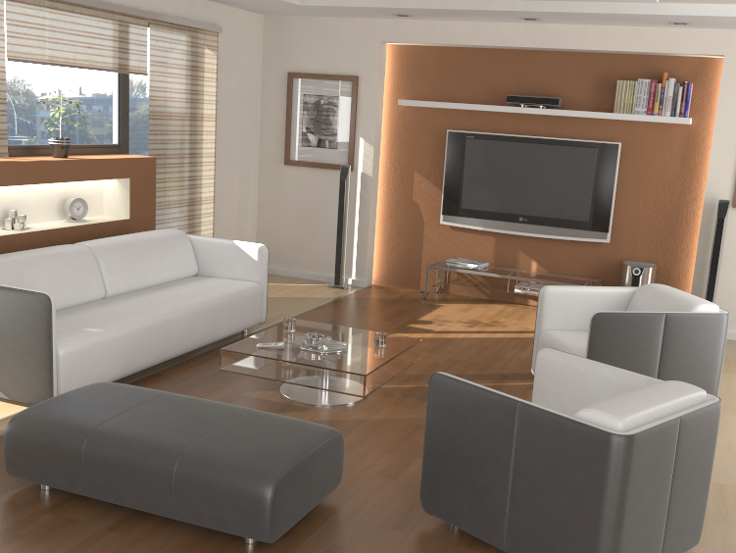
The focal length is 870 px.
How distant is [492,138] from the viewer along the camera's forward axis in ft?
26.1

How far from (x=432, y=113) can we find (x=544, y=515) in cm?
564

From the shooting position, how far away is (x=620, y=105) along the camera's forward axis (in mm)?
7374

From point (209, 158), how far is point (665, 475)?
18.7ft

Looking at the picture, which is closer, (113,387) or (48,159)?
(113,387)

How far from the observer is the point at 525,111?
7.69 metres

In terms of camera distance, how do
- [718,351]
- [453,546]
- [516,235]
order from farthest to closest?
[516,235], [718,351], [453,546]

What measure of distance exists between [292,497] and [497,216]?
16.8 feet

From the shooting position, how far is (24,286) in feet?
16.7

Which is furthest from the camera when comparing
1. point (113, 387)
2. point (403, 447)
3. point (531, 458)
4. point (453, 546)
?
point (403, 447)

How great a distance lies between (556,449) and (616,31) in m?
5.15

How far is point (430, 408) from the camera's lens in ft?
11.6

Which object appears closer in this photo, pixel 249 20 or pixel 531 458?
pixel 531 458

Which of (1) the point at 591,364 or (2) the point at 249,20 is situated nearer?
(1) the point at 591,364

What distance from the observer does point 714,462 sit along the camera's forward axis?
14.6ft

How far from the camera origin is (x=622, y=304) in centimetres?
563

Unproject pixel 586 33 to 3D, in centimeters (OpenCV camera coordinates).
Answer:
(185, -205, 734)

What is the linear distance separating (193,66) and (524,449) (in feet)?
17.6

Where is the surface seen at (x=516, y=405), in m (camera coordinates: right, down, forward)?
(0.55, 0.48, 3.19)

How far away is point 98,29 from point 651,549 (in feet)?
17.1

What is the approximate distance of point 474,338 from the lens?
22.1 feet

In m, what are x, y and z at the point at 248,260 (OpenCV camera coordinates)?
(-0.88, -0.12, 6.49)

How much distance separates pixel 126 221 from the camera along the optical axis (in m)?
6.82
